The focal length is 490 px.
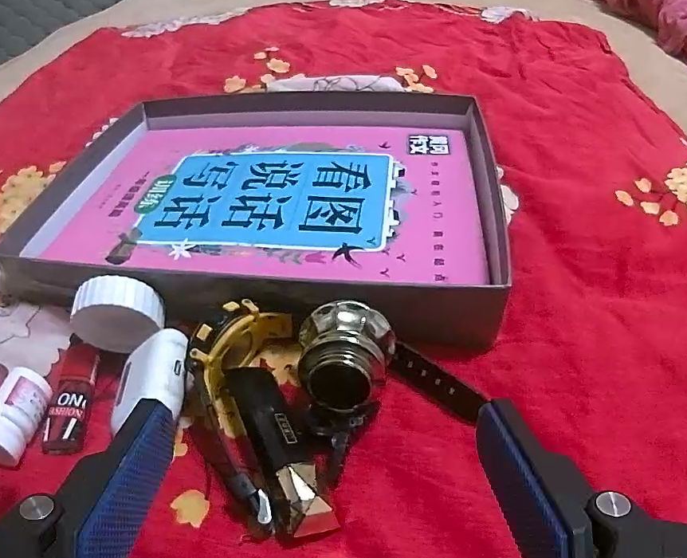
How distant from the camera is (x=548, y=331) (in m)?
0.24

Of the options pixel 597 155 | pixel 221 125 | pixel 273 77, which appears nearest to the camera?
pixel 597 155

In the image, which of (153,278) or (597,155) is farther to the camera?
(597,155)

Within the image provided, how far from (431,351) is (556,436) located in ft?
0.24

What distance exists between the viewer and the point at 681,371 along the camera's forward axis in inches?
8.18

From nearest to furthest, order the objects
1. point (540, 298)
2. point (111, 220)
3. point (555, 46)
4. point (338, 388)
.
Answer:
point (338, 388) < point (540, 298) < point (111, 220) < point (555, 46)

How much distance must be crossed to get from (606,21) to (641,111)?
17.18 inches

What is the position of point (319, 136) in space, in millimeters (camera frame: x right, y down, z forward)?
(-19, -115, 386)

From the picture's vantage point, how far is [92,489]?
7.6 centimetres

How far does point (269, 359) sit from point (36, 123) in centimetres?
43.4

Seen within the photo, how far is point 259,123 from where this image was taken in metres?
0.41

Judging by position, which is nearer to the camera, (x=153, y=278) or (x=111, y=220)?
(x=153, y=278)

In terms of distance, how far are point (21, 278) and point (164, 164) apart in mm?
156

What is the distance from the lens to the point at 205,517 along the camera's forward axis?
17.4 cm

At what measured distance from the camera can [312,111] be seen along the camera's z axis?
397mm

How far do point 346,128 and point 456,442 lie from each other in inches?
10.98

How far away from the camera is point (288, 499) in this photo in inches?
6.60

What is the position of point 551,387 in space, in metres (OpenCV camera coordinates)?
(0.097, 0.050, 0.212)

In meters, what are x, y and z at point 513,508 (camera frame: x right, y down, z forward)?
(0.035, 0.047, 0.089)

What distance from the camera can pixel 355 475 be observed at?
0.624ft

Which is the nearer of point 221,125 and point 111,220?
point 111,220

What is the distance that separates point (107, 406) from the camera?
22.3cm

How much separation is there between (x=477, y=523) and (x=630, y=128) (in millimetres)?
396
